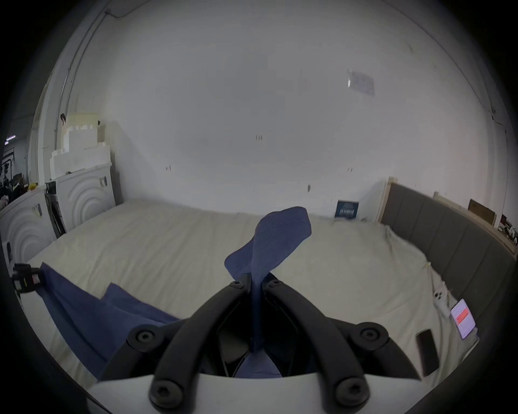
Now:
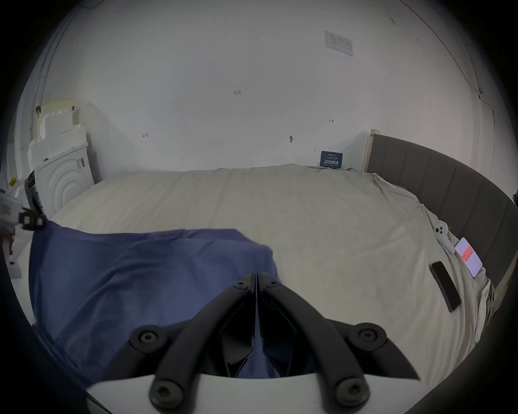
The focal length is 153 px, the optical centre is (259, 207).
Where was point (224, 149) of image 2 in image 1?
[243, 193]
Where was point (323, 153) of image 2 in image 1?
[339, 202]
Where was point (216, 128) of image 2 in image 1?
[237, 172]
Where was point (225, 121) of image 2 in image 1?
[246, 165]
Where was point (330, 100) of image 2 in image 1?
[350, 149]
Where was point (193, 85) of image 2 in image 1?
[216, 125]
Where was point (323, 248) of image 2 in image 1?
hidden
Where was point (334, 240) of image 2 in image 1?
[330, 311]
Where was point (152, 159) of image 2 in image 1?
[173, 191]
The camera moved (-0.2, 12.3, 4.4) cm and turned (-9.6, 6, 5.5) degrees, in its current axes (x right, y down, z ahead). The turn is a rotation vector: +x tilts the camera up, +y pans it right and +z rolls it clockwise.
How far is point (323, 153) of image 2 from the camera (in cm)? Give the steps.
In image 1: (339, 202)
Lens distortion: too large to triangulate
Estimated depth ≈ 94.4 cm
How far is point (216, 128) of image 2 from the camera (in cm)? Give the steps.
In image 1: (237, 172)
Lens distortion: too large to triangulate
Estimated depth ≈ 82.6 cm
